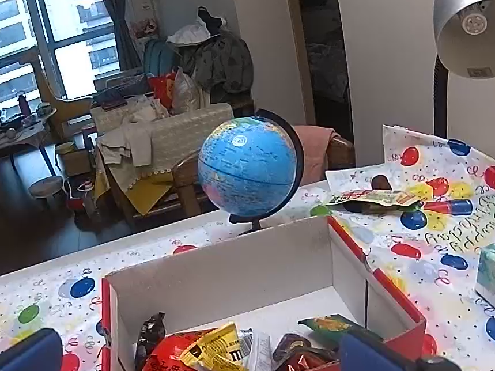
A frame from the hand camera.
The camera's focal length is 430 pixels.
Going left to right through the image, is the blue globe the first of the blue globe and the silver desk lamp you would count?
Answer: yes
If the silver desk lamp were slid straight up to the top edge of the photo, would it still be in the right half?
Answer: yes
